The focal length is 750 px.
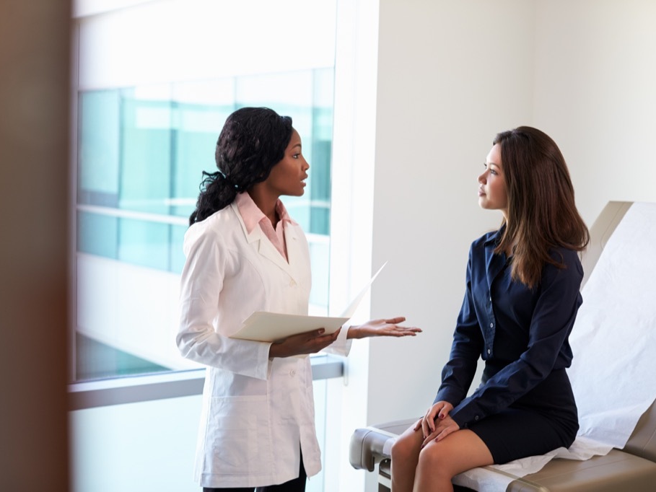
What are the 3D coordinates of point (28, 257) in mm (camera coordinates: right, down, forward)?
(-109, 4, 274)

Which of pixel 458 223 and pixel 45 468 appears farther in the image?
pixel 458 223

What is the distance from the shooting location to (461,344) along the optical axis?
2114 mm

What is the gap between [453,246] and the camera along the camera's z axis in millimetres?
3168

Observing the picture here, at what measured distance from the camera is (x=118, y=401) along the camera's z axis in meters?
2.48

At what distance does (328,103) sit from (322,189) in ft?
1.14

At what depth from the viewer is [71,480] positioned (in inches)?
11.1

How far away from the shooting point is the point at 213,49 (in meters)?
2.75

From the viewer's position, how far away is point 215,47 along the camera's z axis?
108 inches

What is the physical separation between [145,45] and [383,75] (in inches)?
35.5

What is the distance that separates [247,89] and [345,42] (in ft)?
1.53

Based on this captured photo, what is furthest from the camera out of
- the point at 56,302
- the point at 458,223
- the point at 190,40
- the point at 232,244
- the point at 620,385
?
the point at 458,223

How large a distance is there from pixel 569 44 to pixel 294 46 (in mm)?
1230

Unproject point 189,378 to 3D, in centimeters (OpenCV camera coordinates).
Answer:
(-49, 47, 265)

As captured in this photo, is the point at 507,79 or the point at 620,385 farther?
the point at 507,79

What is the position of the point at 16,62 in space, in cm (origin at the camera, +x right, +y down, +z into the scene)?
(-11, -7, 27)

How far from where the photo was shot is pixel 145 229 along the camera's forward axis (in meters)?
2.59

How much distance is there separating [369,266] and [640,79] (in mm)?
1326

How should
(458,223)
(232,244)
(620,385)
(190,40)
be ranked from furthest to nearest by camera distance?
(458,223) → (190,40) → (620,385) → (232,244)

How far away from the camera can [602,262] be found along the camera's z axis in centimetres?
259

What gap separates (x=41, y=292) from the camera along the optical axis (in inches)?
10.9

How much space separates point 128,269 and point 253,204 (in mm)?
948

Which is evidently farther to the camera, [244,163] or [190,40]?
[190,40]
